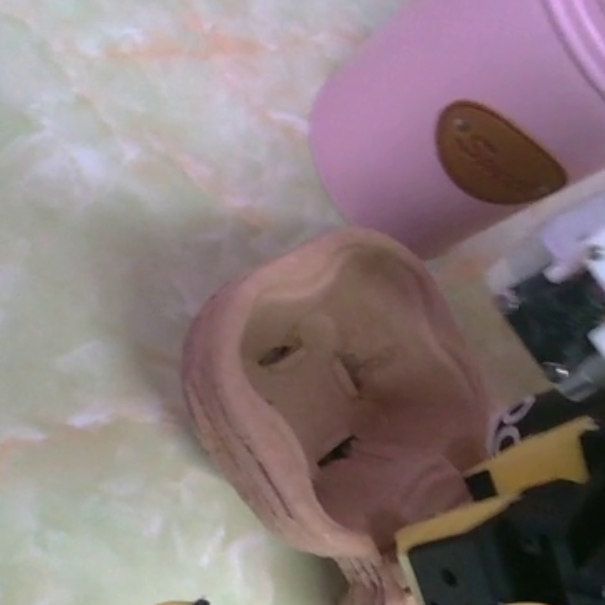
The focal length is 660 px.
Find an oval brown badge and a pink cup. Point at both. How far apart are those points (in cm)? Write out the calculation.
Oval brown badge: pixel (489, 158), depth ≈ 24.7 cm
Pink cup: pixel (486, 100), depth ≈ 23.0 cm
Difference in the image plane ≈ 1.6 cm
Depth difference = 24.7 - 23.0 = 1.7 cm
Total distance = √(difference in the image plane² + depth difference²) = √(1.6² + 1.7²) = 2.3 cm
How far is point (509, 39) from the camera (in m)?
0.213
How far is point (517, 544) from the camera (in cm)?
16.3
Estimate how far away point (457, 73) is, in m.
0.233
